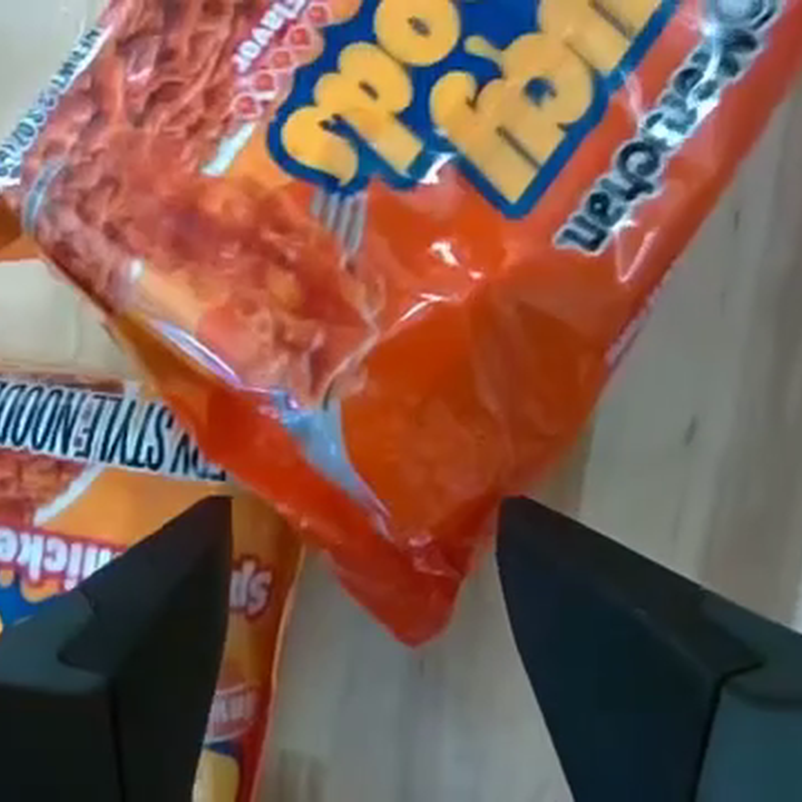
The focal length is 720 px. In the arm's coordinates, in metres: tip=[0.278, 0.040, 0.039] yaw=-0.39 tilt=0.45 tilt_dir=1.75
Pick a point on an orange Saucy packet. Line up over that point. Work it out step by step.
Orange Saucy packet: at (366, 197)
Spot straight below the gripper: (377, 532)
Offset right in the image: about -0.001 m
Offset up in the image: about 0.052 m
Image right, in the arm's axes = (cos(yaw), sin(yaw)) = (cos(-0.39), sin(-0.39)) = (0.925, -0.380)
Image up, in the arm's axes = (-sin(yaw), cos(yaw)) = (0.380, 0.925)
Move = offset right * image right + offset up * image up = -0.001 * (0.925, -0.380) + 0.052 * (0.380, 0.925) = (0.019, 0.048) m
Target = tip + move = (0.278, 0.040) + (0.019, 0.048) = (0.297, 0.088) m
Length of the move = sqrt(0.019^2 + 0.048^2) = 0.052 m
Lined up already (within 0.02 m)? 0.052 >= 0.02, so no
